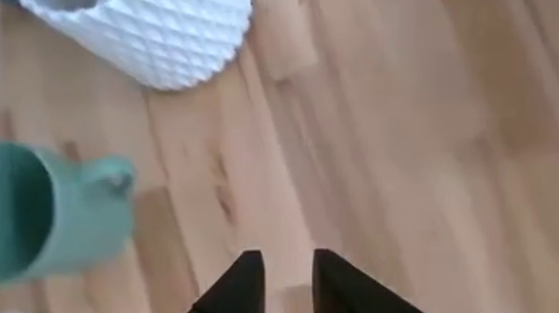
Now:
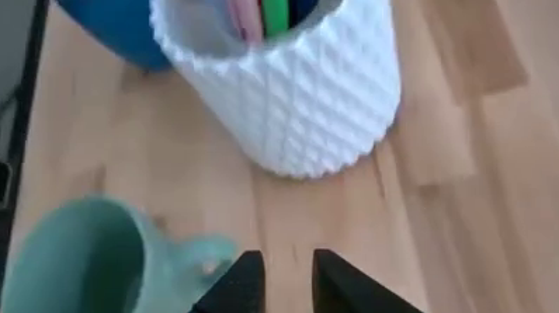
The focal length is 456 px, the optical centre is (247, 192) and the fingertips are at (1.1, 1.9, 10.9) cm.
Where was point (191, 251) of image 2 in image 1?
[99, 171]
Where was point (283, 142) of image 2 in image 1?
[152, 66]
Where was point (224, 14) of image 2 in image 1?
out of view
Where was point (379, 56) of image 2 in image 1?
out of view
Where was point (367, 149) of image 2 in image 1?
[229, 55]
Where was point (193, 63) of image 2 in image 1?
[51, 16]
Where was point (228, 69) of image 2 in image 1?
[80, 18]
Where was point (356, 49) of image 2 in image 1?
out of view
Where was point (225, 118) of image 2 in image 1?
[97, 54]
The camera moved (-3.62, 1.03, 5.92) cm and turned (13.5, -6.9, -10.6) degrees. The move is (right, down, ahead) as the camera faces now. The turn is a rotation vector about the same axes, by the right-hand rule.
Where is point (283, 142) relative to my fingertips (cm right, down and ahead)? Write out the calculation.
Match in image 1: (152, 66)
Lens distortion: small
With the camera's turn undone = (152, 66) rotated by (-13.5, 6.9, 10.6) degrees = (224, 168)
Parallax in x = 224 - 283 = -59 px
Pixels from centre = 224 - 247 = -23 px
Depth = (focal length × move right - pixels from centre × move ahead) / parallax = (456 × (-3.62) - (-23) × 5.92) / (-59) = (-1650.72 - (-136.16)) / (-59) = -1514.56 / (-59) = 25.7 cm
Right of the camera = (x - centre x) × depth / focal length = (283 - 247) × 25.7 / 456 = 2.0 cm
Down from the camera = (y - centre y) × depth / focal length = (142 - 192) × 25.7 / 456 = -2.8 cm
Offset = (right, down, depth) - fingertips = (2.0, -2.8, 25.7) - (1.1, 1.9, 10.9) = (0.9, -4.7, 14.8) cm
Between the fingers? no
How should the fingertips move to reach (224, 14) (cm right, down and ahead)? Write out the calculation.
Match in image 1: out of view, so can't triangulate
Depth by eye ≈ 22.5 cm
Right of the camera = (x - centre x) × depth / focal length = (224 - 247) × 22.5 / 456 = -1.1 cm
Down from the camera = (y - centre y) × depth / focal length = (14 - 192) × 22.5 / 456 = -8.8 cm
Offset = (right, down, depth) - fingertips = (-1.1, -8.8, 22.5) - (1.1, 1.9, 10.9) = (-2.2, -10.7, 11.6) cm
Between the fingers? no
